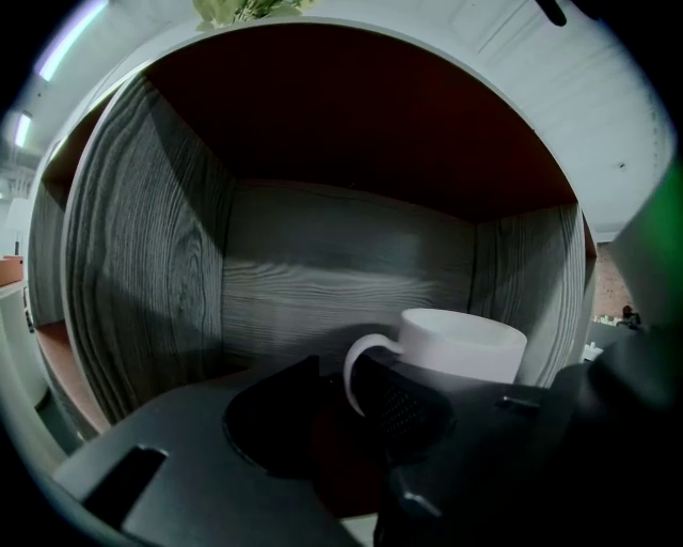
(1) Can you tell if point column 457, row 166 is more than 20 centimeters away from the camera?
Solution: No
(2) Guess how far point column 345, row 290 is from the lens. Use a full sentence.
Solution: Point column 345, row 290 is at a depth of 16.2 centimeters.
(3) Can you estimate how far point column 464, row 262 is from point column 345, row 290? Use a full sentence.
Solution: Point column 345, row 290 and point column 464, row 262 are 16.0 centimeters apart.
(4) Depth reading at point column 304, row 292? Use a full sentence.
Solution: The estimated depth of point column 304, row 292 from the camera is 15.7 centimeters.
(5) distance camera point column 489, row 300
Use a full sentence.
Solution: Point column 489, row 300 lies at roughly 15.1 centimeters from the camera.
(6) If I'm looking through this camera, how far away is point column 464, row 262? Use a full sentence.
Solution: In this image, the depth of point column 464, row 262 is roughly 17.9 centimeters.
(7) distance point column 489, row 300 and point column 304, row 292
Use a full sentence.
Solution: The distance of point column 489, row 300 from point column 304, row 292 is about 21.4 centimeters.
(8) 23 centimeters: is point column 394, row 157 farther than that from the camera?
Solution: No
